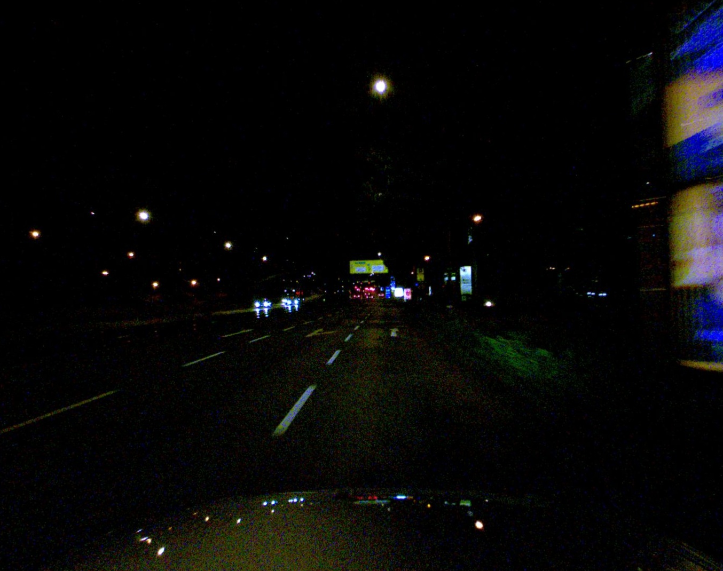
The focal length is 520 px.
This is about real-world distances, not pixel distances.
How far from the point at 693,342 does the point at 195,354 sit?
1189 cm

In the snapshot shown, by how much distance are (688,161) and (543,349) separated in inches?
183

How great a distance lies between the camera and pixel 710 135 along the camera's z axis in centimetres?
474

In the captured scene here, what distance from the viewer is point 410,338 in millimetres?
18729

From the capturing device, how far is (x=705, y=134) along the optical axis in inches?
188

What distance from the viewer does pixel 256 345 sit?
54.2 feet

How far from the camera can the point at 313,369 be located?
10973 millimetres

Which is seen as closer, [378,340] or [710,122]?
[710,122]

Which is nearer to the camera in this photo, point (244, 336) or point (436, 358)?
point (436, 358)

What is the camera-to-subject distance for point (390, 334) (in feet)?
66.8

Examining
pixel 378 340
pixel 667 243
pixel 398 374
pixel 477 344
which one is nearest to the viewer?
pixel 667 243

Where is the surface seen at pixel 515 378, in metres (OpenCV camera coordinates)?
(2.58, 1.55, 8.63)

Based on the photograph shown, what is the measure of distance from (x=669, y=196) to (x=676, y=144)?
0.49 m

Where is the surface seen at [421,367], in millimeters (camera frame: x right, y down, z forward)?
(1271, 1733, 11002)

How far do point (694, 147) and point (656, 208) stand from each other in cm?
65

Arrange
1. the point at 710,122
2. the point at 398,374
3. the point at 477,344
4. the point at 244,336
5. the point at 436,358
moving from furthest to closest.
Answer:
the point at 244,336, the point at 477,344, the point at 436,358, the point at 398,374, the point at 710,122

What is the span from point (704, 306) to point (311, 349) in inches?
455

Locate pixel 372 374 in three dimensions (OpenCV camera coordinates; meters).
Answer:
(0.22, 1.73, 10.17)

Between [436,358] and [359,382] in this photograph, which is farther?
[436,358]

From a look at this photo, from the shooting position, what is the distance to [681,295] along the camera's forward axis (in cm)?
492

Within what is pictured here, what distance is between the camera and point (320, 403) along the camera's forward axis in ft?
24.6

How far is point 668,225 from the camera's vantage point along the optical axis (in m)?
4.99

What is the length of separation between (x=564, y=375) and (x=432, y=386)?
214cm
